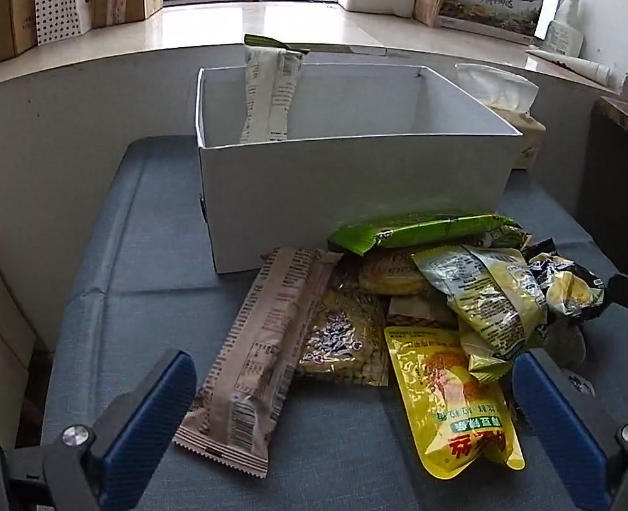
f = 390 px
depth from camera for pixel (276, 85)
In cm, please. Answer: It's about 36.6 cm away.
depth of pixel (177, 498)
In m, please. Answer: Close to 0.191 m.
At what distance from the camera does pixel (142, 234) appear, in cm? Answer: I'd say 36.0 cm.
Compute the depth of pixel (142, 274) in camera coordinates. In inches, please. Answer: Around 12.6 in.
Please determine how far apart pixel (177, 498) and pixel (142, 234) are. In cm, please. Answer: ~25.1 cm
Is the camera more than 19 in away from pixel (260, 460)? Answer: No
